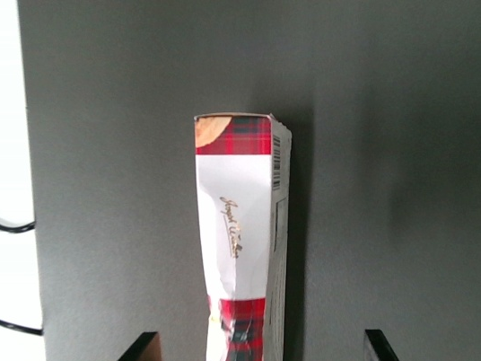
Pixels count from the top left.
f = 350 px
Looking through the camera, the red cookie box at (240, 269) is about eighteen centimetres away.
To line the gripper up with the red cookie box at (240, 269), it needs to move one centimetre left.
